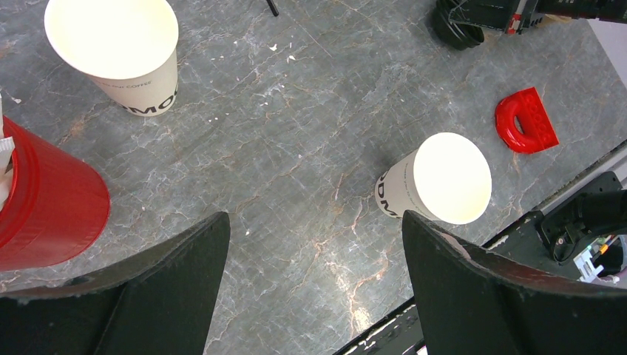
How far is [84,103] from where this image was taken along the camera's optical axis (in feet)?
1.06

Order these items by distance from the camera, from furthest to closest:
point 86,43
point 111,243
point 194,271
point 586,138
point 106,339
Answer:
point 586,138
point 111,243
point 86,43
point 194,271
point 106,339

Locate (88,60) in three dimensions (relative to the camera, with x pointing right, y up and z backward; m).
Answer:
(-0.167, 0.086, -0.230)

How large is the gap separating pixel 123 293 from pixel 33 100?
0.36 metres

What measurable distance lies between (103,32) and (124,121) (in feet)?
0.38

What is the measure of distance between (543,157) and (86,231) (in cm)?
60.0

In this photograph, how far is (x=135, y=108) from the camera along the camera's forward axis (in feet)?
1.01

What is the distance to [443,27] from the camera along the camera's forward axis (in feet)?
1.49

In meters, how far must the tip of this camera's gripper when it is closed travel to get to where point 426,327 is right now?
0.06

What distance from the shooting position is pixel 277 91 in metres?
0.39

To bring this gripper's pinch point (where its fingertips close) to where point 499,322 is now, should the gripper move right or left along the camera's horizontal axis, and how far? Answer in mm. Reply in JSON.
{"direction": "right", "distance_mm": 41}

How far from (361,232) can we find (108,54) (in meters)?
0.30

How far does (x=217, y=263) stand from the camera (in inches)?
5.10

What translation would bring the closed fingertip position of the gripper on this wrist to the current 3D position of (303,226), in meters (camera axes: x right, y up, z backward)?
(-0.015, -0.036, -0.215)

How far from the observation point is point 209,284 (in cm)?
12.0

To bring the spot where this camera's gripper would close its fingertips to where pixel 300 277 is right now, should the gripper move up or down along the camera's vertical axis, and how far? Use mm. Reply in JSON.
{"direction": "down", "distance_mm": 91}

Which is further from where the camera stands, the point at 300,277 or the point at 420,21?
the point at 420,21

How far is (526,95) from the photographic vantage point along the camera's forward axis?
0.48 metres

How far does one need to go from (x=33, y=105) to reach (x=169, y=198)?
0.516 ft

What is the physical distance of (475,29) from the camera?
45.6cm

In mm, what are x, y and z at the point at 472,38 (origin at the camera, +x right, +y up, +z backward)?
(221, 200, -454)

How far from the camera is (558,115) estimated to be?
524mm

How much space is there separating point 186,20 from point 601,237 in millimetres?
641

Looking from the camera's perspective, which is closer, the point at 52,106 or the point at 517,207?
the point at 52,106

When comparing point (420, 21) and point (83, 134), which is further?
point (420, 21)

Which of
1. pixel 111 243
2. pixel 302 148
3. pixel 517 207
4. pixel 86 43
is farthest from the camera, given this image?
pixel 517 207

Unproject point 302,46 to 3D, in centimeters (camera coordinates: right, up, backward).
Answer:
(-2.1, 16.9, -40.9)
